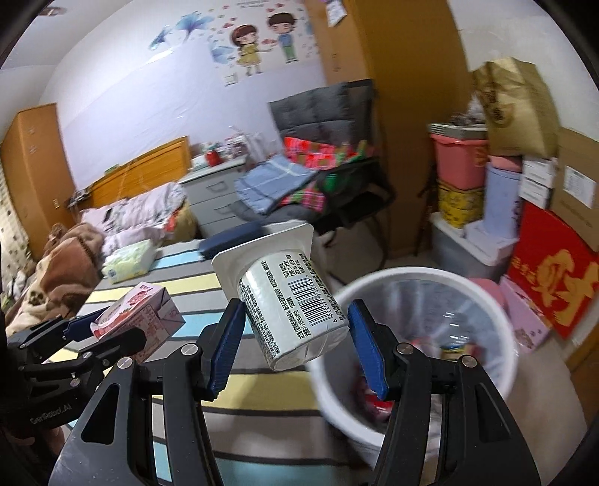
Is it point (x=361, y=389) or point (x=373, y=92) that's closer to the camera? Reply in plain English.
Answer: Of point (x=361, y=389) and point (x=373, y=92), the one in front from the camera's view is point (x=361, y=389).
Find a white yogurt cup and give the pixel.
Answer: (x=288, y=299)
